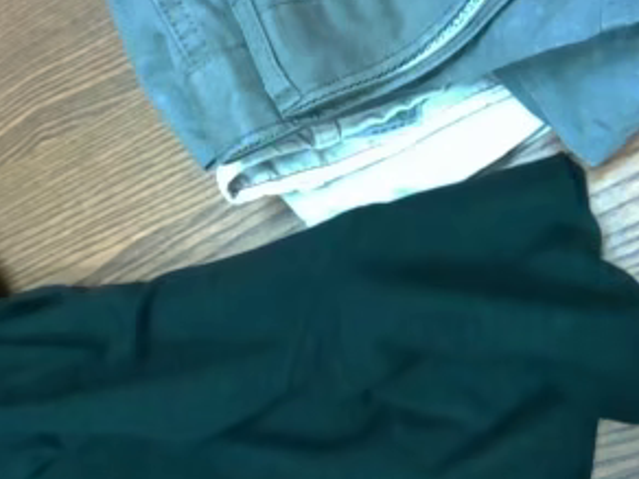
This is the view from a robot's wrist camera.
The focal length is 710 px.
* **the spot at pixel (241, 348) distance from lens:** 36.1 centimetres.
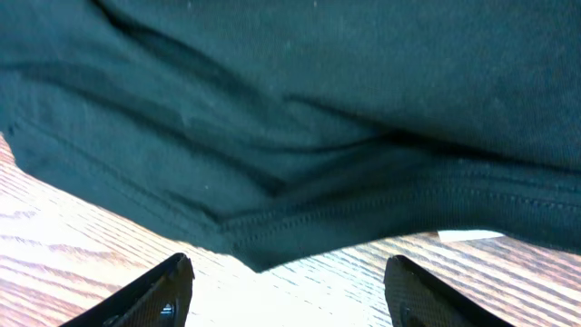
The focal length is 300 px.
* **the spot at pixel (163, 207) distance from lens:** 15.2 centimetres.
